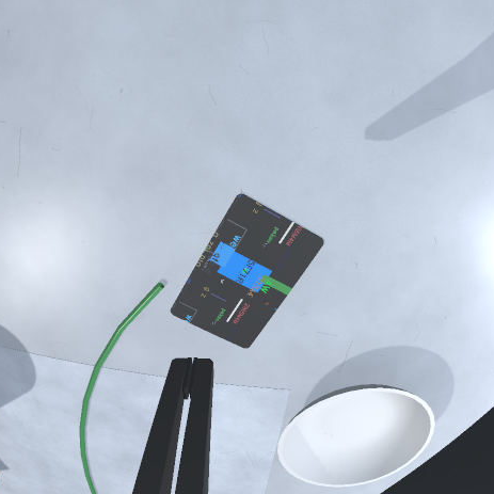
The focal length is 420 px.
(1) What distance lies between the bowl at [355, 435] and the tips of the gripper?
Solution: Roughly 21.1 centimetres.
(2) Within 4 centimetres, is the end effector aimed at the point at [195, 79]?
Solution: Nope.
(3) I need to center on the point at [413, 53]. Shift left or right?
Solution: Right.
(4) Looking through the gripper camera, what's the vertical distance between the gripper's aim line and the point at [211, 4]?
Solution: Up 11.9 centimetres.
